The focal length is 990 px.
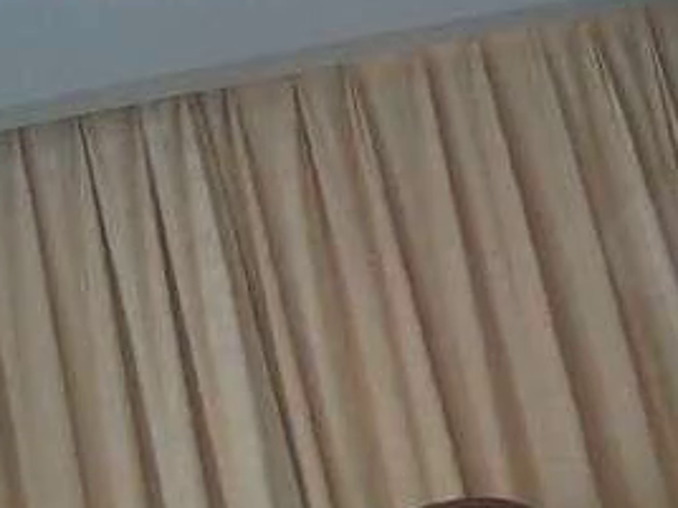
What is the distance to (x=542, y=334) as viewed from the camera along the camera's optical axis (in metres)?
2.626

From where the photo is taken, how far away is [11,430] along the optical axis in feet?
8.263

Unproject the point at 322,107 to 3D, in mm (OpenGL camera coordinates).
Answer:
(-45, 406, -2824)

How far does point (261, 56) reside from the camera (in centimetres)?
260.8

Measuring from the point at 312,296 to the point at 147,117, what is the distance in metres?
0.678

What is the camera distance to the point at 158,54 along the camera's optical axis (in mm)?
2459

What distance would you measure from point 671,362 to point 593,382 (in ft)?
0.706

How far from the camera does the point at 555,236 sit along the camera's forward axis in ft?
8.909

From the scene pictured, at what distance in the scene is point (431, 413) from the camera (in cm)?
255.6

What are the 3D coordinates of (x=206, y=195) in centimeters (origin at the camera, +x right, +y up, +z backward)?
(-35.4, 15.1, -268.1)

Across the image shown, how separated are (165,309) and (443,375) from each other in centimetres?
75.2

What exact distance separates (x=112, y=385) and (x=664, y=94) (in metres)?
1.733

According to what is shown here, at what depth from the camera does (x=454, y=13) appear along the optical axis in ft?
8.457

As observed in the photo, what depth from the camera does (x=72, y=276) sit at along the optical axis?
2642 mm

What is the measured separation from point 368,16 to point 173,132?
0.630m

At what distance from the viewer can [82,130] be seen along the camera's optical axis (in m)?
2.767

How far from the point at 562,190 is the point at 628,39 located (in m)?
0.517

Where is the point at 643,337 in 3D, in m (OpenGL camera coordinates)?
(0.822, -0.228, -2.648)
